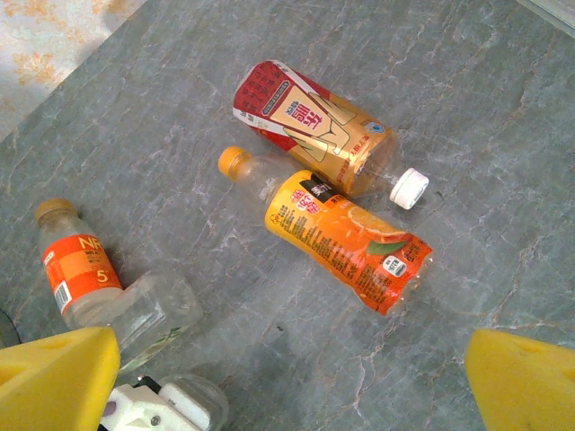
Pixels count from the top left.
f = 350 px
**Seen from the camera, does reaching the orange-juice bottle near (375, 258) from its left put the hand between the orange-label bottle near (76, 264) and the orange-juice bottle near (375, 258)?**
yes

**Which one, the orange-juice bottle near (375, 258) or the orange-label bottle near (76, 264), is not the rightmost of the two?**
the orange-label bottle

